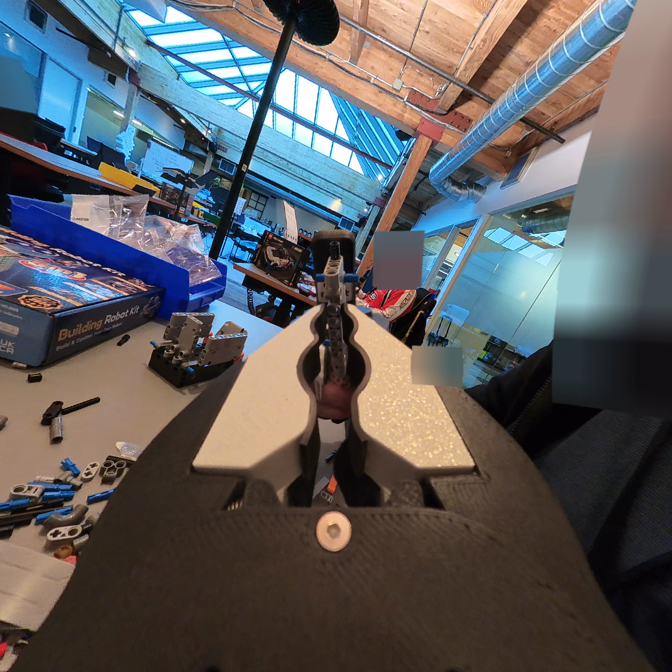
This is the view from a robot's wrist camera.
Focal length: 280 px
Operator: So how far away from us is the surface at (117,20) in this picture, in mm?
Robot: 4950 mm from the camera.
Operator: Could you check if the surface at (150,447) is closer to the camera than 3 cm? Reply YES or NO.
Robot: NO.
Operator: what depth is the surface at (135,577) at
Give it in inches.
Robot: Around 1.7 in.
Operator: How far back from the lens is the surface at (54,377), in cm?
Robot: The depth is 28.2 cm.
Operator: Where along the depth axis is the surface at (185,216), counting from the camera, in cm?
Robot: The camera is 297.0 cm from the surface at (185,216).
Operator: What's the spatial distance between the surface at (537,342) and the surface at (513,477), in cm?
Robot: Approximately 284.6 cm.
